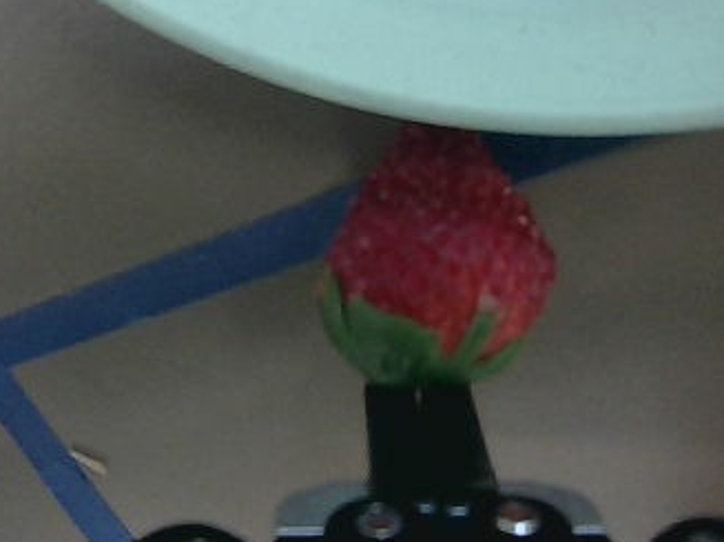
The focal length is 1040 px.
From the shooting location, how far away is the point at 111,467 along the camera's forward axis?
20.2 cm

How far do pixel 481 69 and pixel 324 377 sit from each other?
0.076 metres

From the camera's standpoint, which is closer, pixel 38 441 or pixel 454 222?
pixel 454 222

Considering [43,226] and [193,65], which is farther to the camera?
[43,226]

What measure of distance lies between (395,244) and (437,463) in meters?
0.031

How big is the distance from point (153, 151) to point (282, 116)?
2.3cm

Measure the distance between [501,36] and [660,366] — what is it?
0.068m

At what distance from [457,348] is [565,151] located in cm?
3.3

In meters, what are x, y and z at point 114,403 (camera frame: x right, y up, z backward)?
(-0.046, -0.024, -0.193)

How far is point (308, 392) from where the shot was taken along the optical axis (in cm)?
18.1

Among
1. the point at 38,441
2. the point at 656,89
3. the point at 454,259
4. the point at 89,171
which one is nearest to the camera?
the point at 656,89

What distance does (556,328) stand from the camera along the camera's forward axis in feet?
0.536

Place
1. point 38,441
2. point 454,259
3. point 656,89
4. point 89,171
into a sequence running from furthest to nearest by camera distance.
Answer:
point 38,441
point 89,171
point 454,259
point 656,89

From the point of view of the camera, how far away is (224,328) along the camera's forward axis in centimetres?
17.8

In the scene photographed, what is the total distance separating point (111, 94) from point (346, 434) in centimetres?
7.2

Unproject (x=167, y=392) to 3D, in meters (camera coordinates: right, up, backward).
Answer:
(-0.035, -0.022, -0.188)

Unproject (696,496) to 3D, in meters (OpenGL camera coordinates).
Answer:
(0.055, -0.037, -0.175)

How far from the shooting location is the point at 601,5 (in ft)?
0.387

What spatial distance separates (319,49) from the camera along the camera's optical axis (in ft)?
0.391

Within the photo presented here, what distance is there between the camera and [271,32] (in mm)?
119

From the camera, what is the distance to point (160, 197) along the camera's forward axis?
16.7 centimetres

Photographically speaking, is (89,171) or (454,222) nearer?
(454,222)

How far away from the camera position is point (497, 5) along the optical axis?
12.0cm
